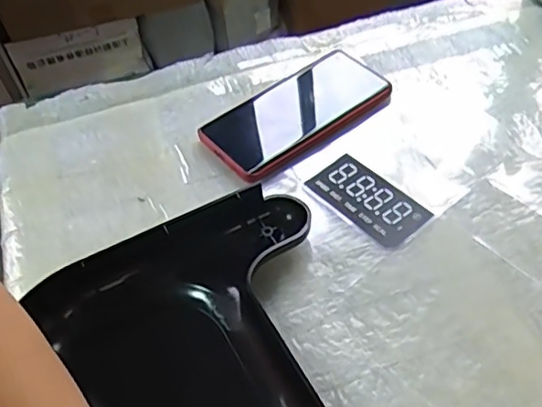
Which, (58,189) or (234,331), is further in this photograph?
(58,189)

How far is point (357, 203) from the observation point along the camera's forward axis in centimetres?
44.9

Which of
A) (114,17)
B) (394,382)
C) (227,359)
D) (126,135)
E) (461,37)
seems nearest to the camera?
(394,382)

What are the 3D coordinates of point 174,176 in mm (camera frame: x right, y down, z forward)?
(-80, -22, 483)

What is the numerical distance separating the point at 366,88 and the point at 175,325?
10.82 inches

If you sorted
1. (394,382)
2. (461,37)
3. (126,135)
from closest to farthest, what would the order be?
1. (394,382)
2. (126,135)
3. (461,37)

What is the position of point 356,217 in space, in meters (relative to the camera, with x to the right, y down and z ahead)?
(0.065, 0.010, 0.438)

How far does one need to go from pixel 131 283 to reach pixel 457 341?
0.21 m

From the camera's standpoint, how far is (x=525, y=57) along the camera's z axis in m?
0.58

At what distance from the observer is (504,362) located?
35.5 cm

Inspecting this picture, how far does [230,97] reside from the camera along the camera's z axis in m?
0.53

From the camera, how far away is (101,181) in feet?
1.60

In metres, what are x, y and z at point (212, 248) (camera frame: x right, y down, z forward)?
(-0.041, 0.031, 0.406)

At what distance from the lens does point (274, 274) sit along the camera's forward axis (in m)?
0.41

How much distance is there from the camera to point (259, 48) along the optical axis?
588 millimetres

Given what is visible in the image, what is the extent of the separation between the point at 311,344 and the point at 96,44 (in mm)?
1461

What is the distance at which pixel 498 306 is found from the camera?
378mm

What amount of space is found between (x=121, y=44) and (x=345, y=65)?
1.30 meters

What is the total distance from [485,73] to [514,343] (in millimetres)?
311

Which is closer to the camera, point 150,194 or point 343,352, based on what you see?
point 343,352

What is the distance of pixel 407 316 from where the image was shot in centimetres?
38.1

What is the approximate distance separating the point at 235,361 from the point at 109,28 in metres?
1.41
